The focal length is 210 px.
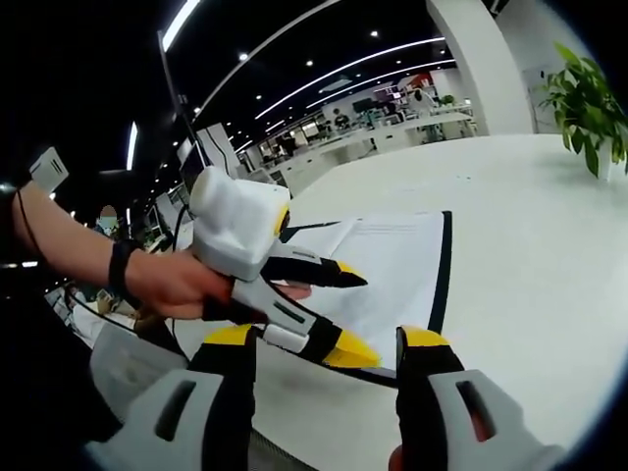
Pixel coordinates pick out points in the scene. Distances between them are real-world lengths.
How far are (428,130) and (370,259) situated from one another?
4573 millimetres

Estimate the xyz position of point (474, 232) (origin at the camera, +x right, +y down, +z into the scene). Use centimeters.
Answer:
(24.1, -1.3, 26.5)

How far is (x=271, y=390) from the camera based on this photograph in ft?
0.625

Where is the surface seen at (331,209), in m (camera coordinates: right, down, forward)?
(0.026, -0.090, 0.602)

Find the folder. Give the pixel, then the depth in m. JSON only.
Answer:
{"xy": [443, 266], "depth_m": 0.243}

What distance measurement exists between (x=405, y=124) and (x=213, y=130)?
4232mm

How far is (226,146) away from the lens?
13.708 ft

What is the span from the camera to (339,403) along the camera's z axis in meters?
0.154

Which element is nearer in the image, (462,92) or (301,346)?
(301,346)

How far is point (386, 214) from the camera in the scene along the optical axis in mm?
428

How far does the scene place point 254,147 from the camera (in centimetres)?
502.2

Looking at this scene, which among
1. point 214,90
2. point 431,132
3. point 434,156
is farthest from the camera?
point 431,132

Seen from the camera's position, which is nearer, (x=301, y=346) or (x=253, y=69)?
(x=301, y=346)

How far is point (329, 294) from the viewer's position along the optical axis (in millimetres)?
284

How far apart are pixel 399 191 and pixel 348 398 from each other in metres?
0.483

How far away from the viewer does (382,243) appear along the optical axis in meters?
0.335

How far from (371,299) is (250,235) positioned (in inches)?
6.69

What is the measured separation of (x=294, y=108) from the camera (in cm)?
489.9
